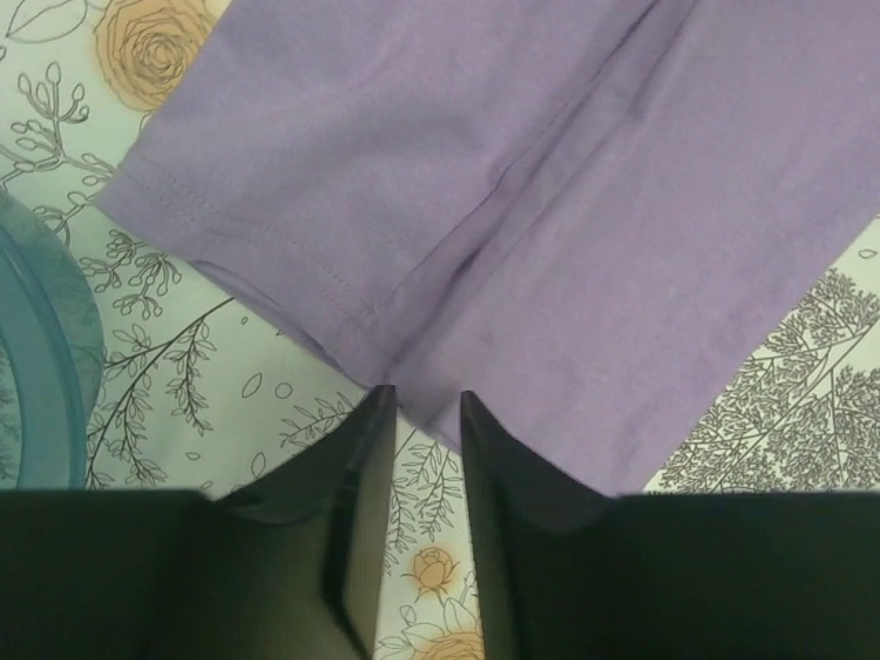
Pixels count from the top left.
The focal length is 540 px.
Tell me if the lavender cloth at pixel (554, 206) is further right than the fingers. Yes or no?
Yes
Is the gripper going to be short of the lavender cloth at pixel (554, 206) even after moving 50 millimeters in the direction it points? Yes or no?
Yes
